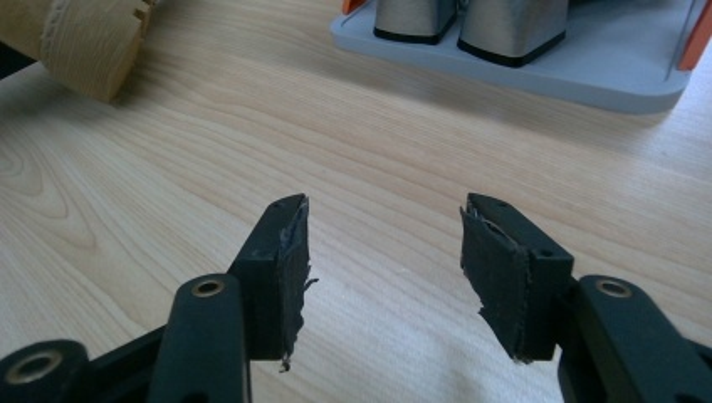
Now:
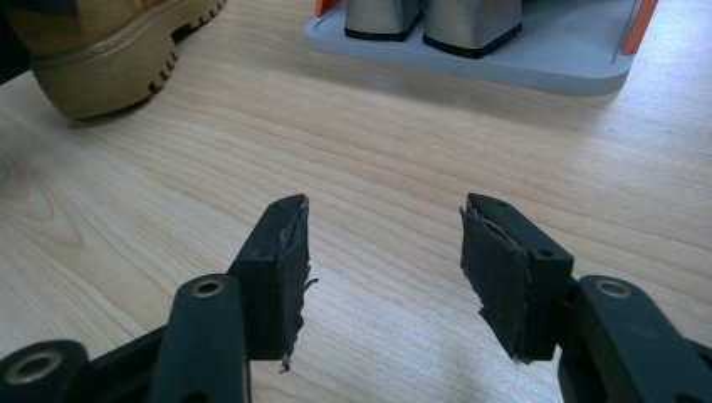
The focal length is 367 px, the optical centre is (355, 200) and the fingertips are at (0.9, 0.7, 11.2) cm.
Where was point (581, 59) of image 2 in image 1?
[631, 74]
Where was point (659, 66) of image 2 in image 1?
out of view
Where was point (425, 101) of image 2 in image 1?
[459, 111]
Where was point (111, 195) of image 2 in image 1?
[127, 195]
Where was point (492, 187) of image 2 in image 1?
[534, 210]
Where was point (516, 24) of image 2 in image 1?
[559, 32]
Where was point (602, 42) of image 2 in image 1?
[654, 56]
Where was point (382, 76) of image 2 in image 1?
[412, 81]
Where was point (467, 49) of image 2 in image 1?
[507, 57]
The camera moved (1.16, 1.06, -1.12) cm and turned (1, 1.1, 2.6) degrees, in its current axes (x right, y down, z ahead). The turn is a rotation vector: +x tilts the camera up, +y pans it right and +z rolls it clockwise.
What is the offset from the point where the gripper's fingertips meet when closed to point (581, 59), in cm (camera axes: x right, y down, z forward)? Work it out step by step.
In image 1: (631, 74)
Lens distortion: small
Without the rotation = (631, 74) rotated by (-1, -1.1, -2.6) degrees = (613, 71)
Parallax in x = 613 - 581 = 32 px
Pixels from centre = 613 - 355 = 258 px
Depth = (focal length · move right - pixels from centre · move ahead) / parallax = (367 · 1.16 - 258 · (-1.12)) / 32 = (425.72 - (-288.96)) / 32 = 714.68 / 32 = 22.3 cm
Right of the camera ≈ 14.0 cm
Down from the camera ≈ -8.7 cm
From the fingertips = (right, down, depth) - fingertips = (14.0, -8.7, 22.3) - (0.9, 0.7, 11.2) = (13.1, -9.4, 11.1) cm
Between the fingers? no
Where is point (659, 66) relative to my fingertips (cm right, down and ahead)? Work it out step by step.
In image 1: out of view, so can't triangulate
Depth by eye ≈ 22.1 cm
Right of the camera ≈ 18.5 cm
Down from the camera ≈ -8.2 cm
From the fingertips = (right, down, depth) - fingertips = (18.5, -8.2, 22.1) - (0.9, 0.7, 11.2) = (17.6, -8.9, 10.9) cm
Between the fingers? no
